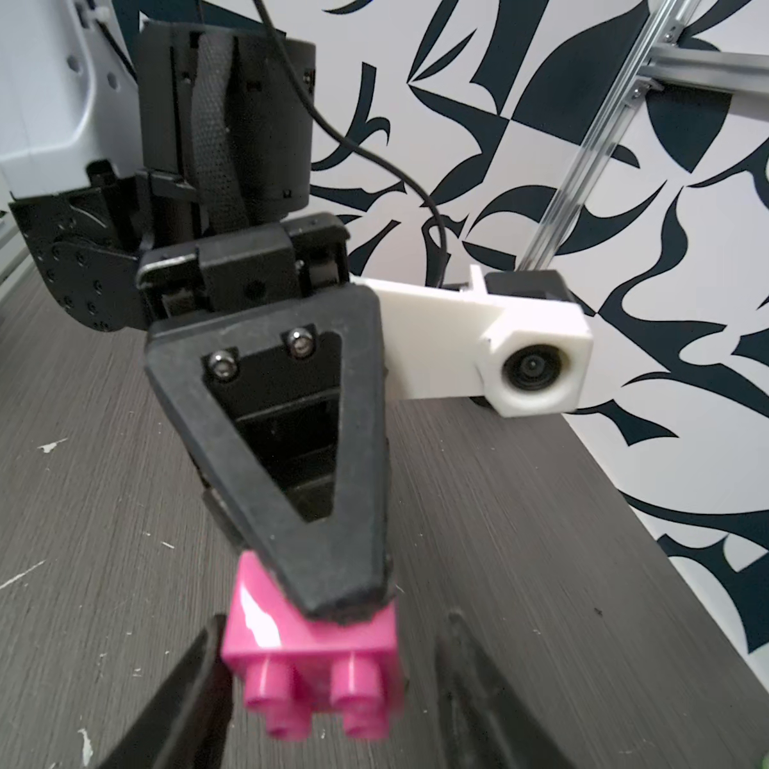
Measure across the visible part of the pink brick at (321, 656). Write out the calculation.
Physical size ≈ 3.2 cm
Opposite edges: (224, 637), (400, 673)
Size in the image = √((400 − 224)² + (673 − 637)²) = 180 px
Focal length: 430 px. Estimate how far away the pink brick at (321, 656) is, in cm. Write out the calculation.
Distance = focal length × physical size / size in the image = 430 × 3.2 / 180 = 7.6 cm
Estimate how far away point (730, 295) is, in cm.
47.3
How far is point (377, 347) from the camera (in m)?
0.108
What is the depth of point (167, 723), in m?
0.065
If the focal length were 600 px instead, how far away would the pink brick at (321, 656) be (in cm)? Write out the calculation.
Distance = focal length × physical size / size in the image = 600 × 3.2 / 180 = 10.7 cm
